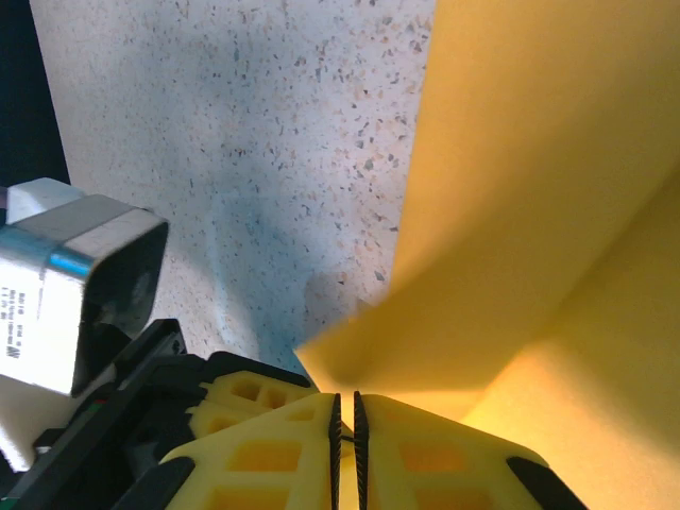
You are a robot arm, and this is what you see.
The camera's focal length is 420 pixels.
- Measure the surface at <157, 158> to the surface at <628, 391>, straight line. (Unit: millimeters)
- 269 mm
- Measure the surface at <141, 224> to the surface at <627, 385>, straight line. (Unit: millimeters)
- 128 mm
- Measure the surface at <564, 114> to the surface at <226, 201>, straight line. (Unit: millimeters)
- 158 mm
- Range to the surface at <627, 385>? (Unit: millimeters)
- 85 mm
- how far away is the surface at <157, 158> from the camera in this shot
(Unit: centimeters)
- 26.5 cm
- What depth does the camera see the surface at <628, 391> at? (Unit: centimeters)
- 8.5 cm
